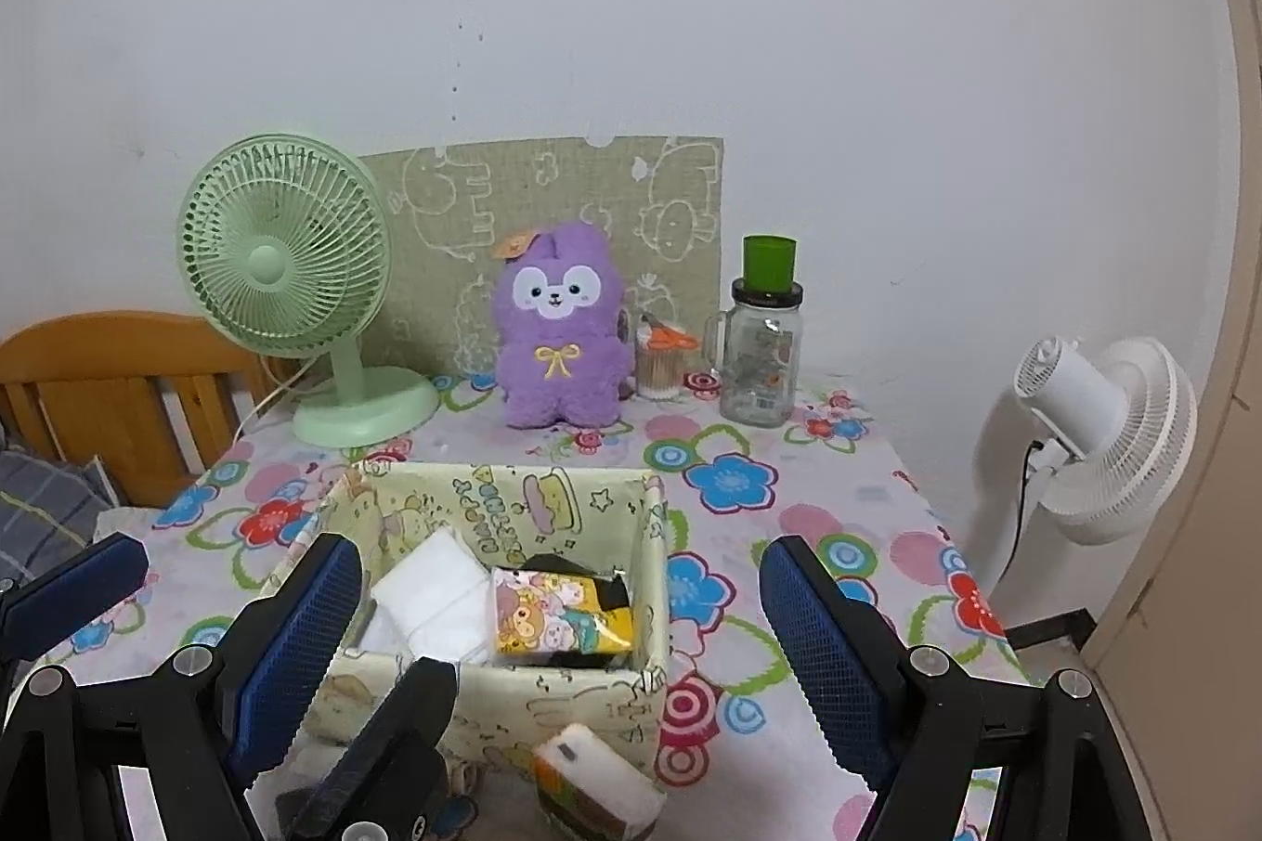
Q: Does nudging the green fan toward the right edge of the picture mean closing in on the yellow cartoon tissue pack at pixel (560, 612) sideways?
A: Yes.
Q: Tracing a straight line with your finger from the yellow cartoon tissue pack at pixel (560, 612) toward the green fan, do you move left or right?
A: Left.
Q: To set a sponge in the opposite half of the image from the part of the wooden headboard at pixel (100, 394), should the robot put it in the left or right half?
A: Right.
Q: If a lamp at the camera lit two equally pale objects, which would get less light, the purple plush bunny or the white tissue pack at pixel (597, 783)?
A: The purple plush bunny.
